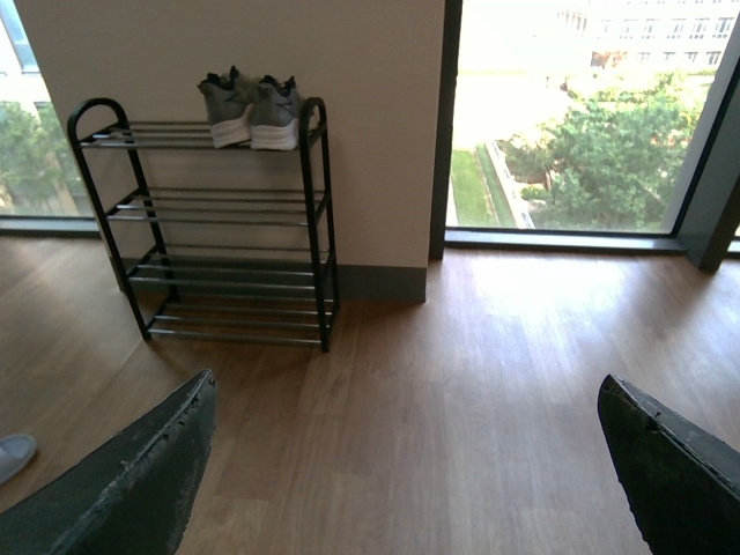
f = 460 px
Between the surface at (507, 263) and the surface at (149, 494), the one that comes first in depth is the surface at (149, 494).
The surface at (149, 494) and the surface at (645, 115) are 154.5 centimeters apart.
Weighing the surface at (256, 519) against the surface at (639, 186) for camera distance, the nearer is the surface at (256, 519).
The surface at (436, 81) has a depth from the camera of 93.8 centimeters.
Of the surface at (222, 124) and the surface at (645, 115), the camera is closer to the surface at (222, 124).
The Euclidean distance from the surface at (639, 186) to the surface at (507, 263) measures 46.0 centimeters.
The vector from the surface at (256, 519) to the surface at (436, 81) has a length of 89.1 centimeters.
